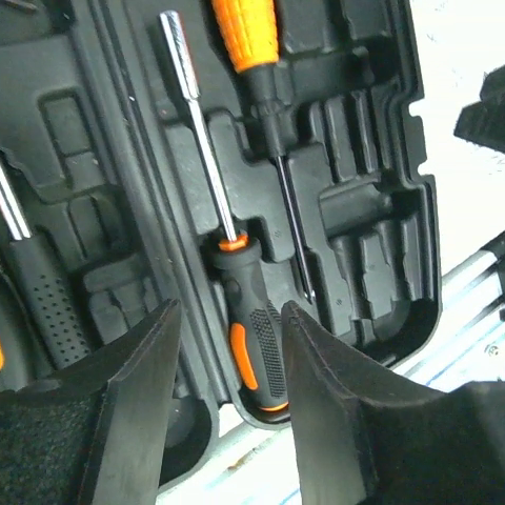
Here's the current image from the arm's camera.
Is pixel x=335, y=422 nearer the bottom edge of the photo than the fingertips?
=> Yes.
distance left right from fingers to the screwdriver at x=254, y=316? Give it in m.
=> My estimate is 0.011 m to the right.
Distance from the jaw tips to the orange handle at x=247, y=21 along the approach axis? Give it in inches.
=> Roughly 4.3 in ahead of the tips.
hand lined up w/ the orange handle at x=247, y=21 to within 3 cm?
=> No.
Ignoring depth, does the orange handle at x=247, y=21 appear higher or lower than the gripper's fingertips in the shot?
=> The orange handle at x=247, y=21 is higher in the shot.
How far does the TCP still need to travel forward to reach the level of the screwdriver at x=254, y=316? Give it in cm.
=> 2.6 cm or so.
